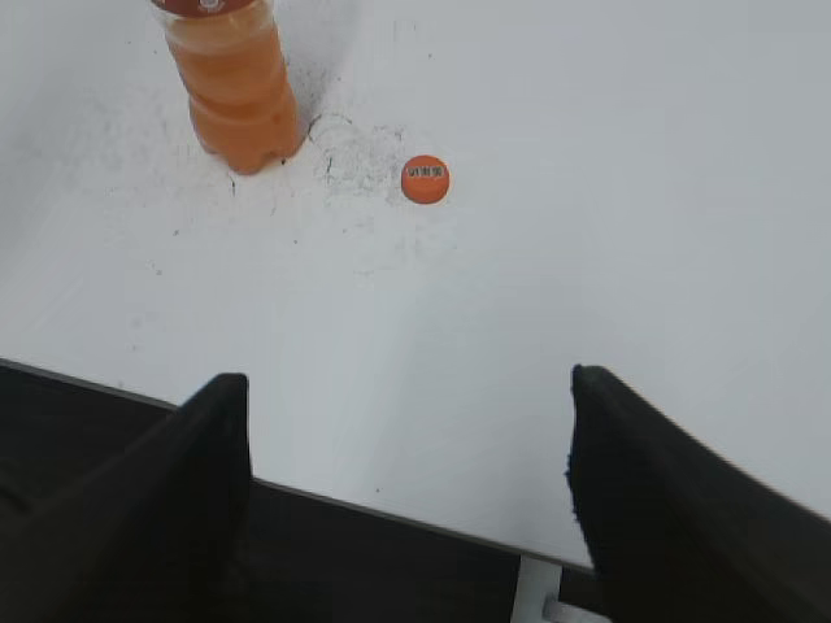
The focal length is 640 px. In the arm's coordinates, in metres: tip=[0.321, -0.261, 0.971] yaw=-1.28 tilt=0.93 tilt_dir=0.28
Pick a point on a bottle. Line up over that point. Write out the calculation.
Bottle: at (223, 42)
Where the gripper would land: (401, 546)
Offset right in the picture ~ -0.082 m
Offset up in the picture ~ 0.211 m
Picture right, in the arm's axes = (cos(yaw), sin(yaw)) = (cos(-1.28), sin(-1.28)) = (0.287, -0.958)
Picture up, in the arm's axes = (-sin(yaw), cos(yaw)) = (0.958, 0.287)
Move = offset right * picture right + offset up * picture up = -0.082 * (0.287, -0.958) + 0.211 * (0.958, 0.287) = (0.179, 0.139) m
Goal = tip + move = (0.321, -0.261) + (0.179, 0.139) = (0.500, -0.122) m
Length of the move = sqrt(0.179**2 + 0.139**2) = 0.227 m
Lined up to begin with (within 0.02 m)? 0.227 >= 0.02, so no
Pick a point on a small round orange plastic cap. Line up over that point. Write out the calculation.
Small round orange plastic cap: at (425, 175)
Where the gripper would land: (401, 546)
Offset right in the picture ~ 0.016 m
Offset up in the picture ~ 0.200 m
Picture right, in the arm's axes = (cos(yaw), sin(yaw)) = (cos(-1.28), sin(-1.28)) = (0.287, -0.958)
Picture up, in the arm's axes = (-sin(yaw), cos(yaw)) = (0.958, 0.287)
Move = offset right * picture right + offset up * picture up = 0.016 * (0.287, -0.958) + 0.200 * (0.958, 0.287) = (0.196, 0.042) m
Goal = tip + move = (0.321, -0.261) + (0.196, 0.042) = (0.517, -0.219) m
Length of the move = sqrt(0.196**2 + 0.042**2) = 0.200 m
Lined up to begin with (within 0.02 m)? 0.200 >= 0.02, so no
